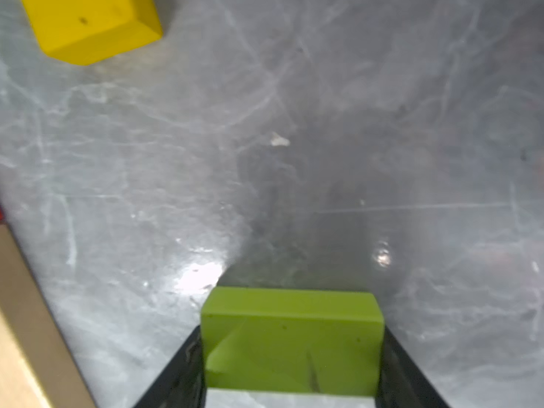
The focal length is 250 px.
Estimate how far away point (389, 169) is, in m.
0.083
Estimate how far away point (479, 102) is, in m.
0.078
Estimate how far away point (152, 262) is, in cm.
9.5
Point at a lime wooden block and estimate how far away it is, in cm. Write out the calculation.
Location: (288, 341)
Endpoints: (201, 337), (381, 345)
Apparent size = sqrt((381 - 201)^2 + (345 - 337)^2) = 180 px
Actual size: about 5.8 cm
Depth = focal length * actual size / apparent size = 250 * 5.8 / 180 = 8.1 cm
